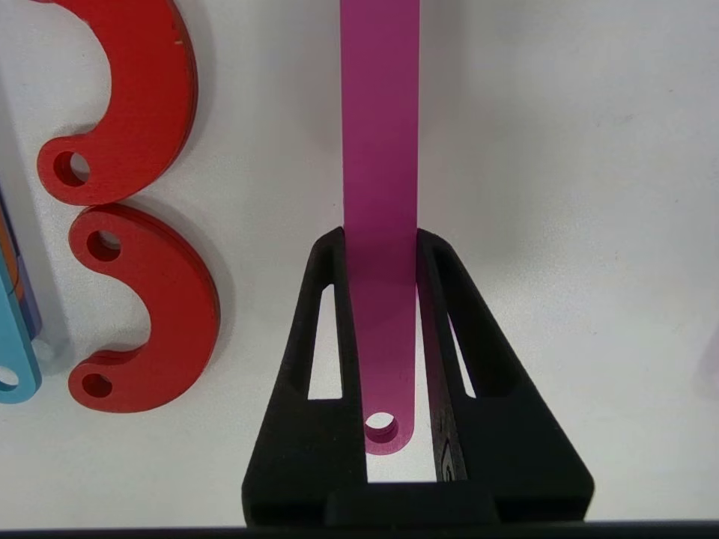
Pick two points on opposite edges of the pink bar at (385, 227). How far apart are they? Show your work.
Physical span ≈ 1.8 cm
Edge pixels: (343, 227), (416, 227)
Span in pixels = 416 − 343 = 73 px
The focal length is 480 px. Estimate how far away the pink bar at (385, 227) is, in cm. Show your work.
Depth = focal length × physical span / span in pixels = 480 × 1.8 / 73 = 11.8 cm
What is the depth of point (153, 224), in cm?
14.0
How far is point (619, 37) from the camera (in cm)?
12.9
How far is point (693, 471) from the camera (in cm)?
18.7
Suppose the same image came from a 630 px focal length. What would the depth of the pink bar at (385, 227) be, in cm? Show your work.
Depth = focal length × physical span / span in pixels = 630 × 1.8 / 73 = 15.5 cm
